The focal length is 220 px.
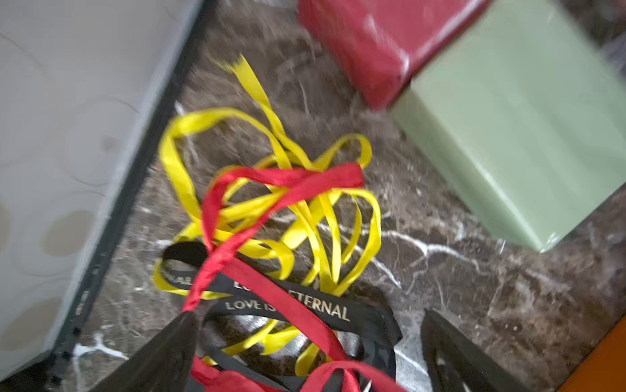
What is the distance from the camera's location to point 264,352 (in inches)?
9.37

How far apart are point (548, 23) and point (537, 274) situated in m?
0.221

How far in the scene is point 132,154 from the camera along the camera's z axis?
0.298 metres

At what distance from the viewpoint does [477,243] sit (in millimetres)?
245

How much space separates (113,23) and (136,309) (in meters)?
0.286

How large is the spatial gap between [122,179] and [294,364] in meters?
0.309

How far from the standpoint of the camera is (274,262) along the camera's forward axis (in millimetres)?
247

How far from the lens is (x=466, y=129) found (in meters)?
0.187

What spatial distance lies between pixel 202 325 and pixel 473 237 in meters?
0.307

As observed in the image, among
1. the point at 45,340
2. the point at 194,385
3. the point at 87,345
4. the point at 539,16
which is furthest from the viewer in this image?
the point at 45,340

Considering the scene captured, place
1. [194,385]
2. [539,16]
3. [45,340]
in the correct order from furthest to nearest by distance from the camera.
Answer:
[45,340], [194,385], [539,16]

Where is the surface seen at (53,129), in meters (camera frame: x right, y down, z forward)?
(-0.254, -0.061, 0.213)

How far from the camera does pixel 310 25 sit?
23.8 centimetres

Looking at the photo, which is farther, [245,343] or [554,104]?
[245,343]

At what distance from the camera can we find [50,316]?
28.0 centimetres

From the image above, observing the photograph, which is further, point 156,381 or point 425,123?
point 425,123

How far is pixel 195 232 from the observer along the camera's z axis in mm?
239

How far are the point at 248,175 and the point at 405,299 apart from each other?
0.207m

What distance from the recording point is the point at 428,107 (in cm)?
18.9

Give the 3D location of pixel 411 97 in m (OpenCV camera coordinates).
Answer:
(0.085, -0.080, 0.197)

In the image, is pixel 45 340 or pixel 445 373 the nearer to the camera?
pixel 445 373

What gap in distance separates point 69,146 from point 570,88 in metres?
0.467

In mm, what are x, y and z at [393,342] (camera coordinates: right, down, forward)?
(81, 139, 229)
